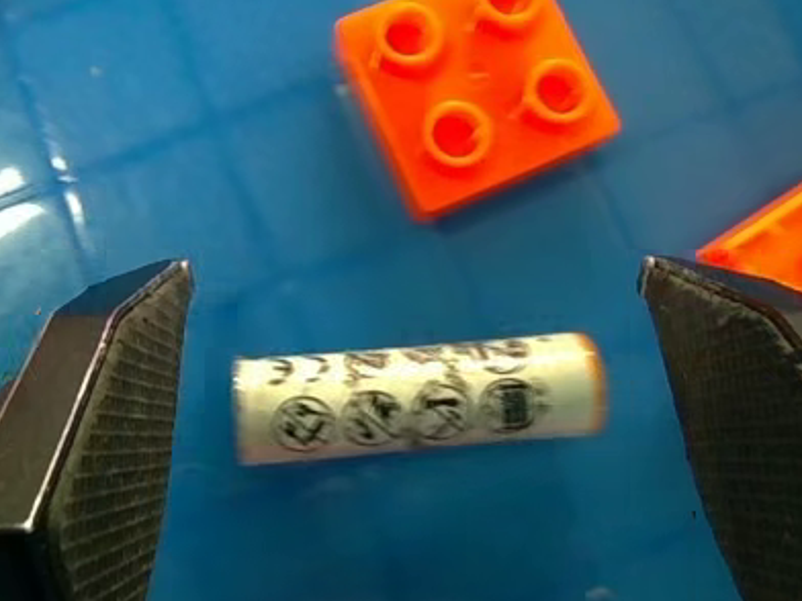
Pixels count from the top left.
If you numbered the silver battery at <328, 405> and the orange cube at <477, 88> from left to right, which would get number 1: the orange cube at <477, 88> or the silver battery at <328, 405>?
the silver battery
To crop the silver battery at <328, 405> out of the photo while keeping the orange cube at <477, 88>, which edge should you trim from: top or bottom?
bottom
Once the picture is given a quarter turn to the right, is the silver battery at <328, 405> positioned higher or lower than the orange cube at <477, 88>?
higher
